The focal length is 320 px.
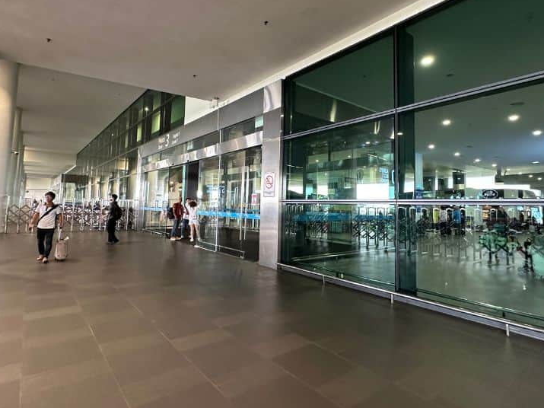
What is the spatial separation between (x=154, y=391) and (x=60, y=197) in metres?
30.3

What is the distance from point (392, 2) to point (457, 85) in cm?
152

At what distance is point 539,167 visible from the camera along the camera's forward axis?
148 inches

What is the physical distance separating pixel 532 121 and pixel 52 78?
14124 millimetres

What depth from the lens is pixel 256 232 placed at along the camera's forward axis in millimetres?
8855

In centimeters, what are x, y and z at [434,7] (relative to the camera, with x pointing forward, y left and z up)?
(432, -225, 273)

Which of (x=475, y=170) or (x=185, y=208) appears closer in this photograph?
(x=475, y=170)

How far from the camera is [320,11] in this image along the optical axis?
4654 mm

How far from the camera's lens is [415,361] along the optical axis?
287cm

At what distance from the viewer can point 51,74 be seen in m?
11.3

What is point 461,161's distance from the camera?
441cm

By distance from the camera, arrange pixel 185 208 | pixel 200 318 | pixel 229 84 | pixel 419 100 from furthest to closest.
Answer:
1. pixel 185 208
2. pixel 229 84
3. pixel 419 100
4. pixel 200 318

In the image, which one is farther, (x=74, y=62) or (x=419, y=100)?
(x=74, y=62)

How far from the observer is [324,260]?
6414mm

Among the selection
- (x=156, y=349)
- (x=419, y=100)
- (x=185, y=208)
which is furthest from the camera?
(x=185, y=208)

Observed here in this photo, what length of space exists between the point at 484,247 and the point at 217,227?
21.4 ft

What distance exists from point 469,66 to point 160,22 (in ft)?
15.1

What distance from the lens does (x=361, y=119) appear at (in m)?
5.33

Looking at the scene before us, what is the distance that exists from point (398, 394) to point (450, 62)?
433 cm

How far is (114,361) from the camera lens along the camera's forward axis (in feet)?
8.91

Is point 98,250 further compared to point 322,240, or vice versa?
point 98,250

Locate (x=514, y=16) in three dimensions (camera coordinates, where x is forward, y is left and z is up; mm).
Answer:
(3889, -3029, 2345)

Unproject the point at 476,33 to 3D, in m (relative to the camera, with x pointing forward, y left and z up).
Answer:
(4.22, -2.76, 2.30)
